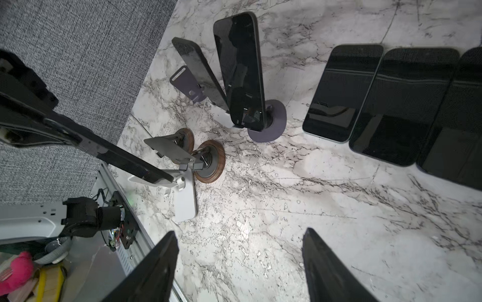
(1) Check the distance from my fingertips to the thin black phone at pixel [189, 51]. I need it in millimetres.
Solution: around 249 millimetres
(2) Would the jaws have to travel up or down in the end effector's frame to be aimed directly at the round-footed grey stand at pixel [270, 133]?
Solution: down
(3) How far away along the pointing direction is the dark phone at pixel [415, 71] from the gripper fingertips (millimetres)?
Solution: around 171 millimetres
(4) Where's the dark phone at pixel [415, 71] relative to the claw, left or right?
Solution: right
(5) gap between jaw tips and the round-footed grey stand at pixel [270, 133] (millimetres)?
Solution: around 248 millimetres
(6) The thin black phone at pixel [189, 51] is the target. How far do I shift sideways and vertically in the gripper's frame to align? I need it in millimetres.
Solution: 63 millimetres left, 89 millimetres up
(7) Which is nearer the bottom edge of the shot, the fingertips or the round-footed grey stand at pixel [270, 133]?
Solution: the fingertips
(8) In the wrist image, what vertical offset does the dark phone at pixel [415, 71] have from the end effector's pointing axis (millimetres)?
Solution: 68 millimetres up
